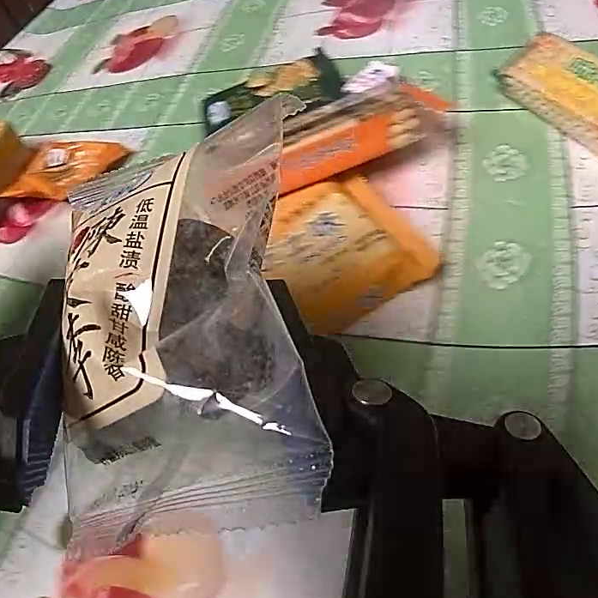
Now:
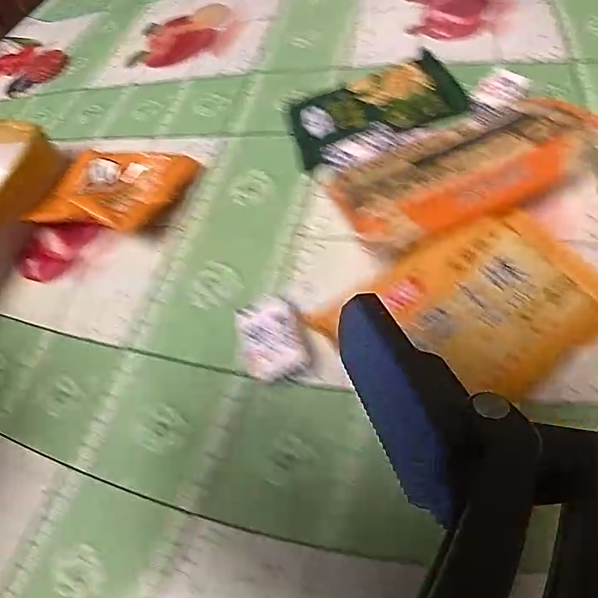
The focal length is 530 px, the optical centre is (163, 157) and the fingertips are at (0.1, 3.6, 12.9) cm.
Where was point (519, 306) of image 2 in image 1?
[328, 251]
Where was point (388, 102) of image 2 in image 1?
[275, 94]
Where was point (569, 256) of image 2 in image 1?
[397, 216]
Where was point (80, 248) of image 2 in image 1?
[37, 217]
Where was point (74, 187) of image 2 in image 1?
[34, 170]
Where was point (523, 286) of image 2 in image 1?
[338, 236]
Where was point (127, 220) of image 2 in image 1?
[64, 193]
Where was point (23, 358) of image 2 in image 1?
out of view
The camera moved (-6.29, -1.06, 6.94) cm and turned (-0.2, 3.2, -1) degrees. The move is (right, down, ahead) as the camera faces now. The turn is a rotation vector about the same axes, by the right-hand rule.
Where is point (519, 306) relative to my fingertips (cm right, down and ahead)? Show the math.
Same point in image 1: (328, 251)
Lens distortion: too large to triangulate
Depth by eye ≈ 14.2 cm
Right of the camera ≈ 11.8 cm
Down from the camera ≈ 5.0 cm
Offset = (right, down, depth) − fingertips = (11.8, 5.0, 14.2) − (0.1, 3.6, 12.9) = (11.7, 1.4, 1.3) cm
Would closing now pinch that exact spot? no
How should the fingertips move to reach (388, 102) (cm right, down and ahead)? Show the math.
Same point in image 1: (275, 94)
Lens distortion: too large to triangulate
Depth by eye ≈ 25.0 cm
Right of the camera ≈ 11.4 cm
Down from the camera ≈ -2.8 cm
Offset = (right, down, depth) − fingertips = (11.4, -2.8, 25.0) − (0.1, 3.6, 12.9) = (11.3, -6.4, 12.1) cm
Would closing now pinch that exact spot? no
